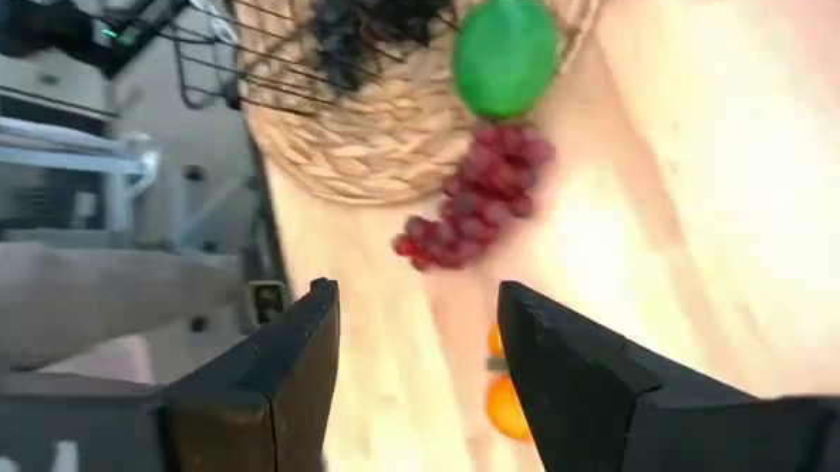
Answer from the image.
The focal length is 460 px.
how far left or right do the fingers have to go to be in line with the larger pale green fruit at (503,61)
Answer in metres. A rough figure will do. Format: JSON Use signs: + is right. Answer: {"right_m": 0.07}
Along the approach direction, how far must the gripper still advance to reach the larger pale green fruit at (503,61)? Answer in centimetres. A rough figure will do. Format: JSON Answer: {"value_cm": 21}
